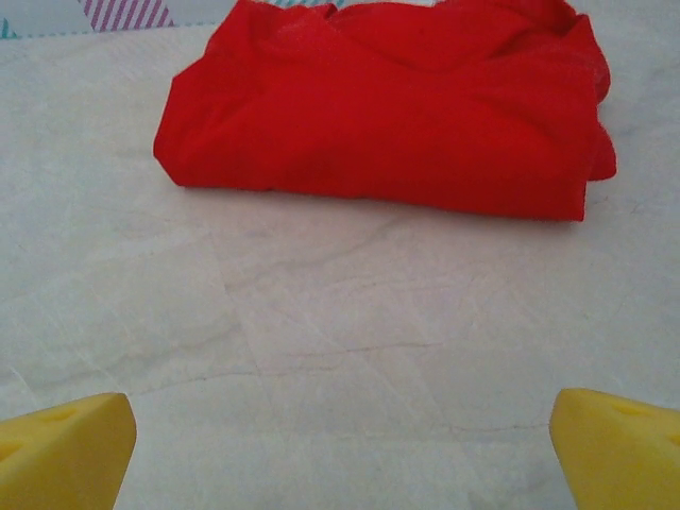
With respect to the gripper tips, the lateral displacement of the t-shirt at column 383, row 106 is 20 mm to the right.
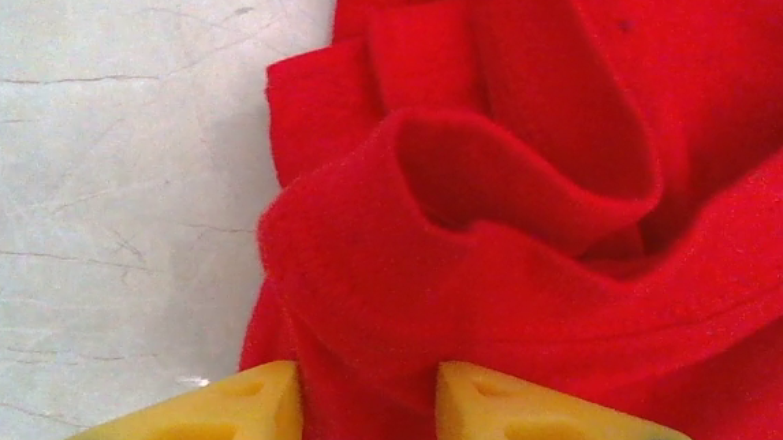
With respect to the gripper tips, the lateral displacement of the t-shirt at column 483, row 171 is 20 mm to the right.
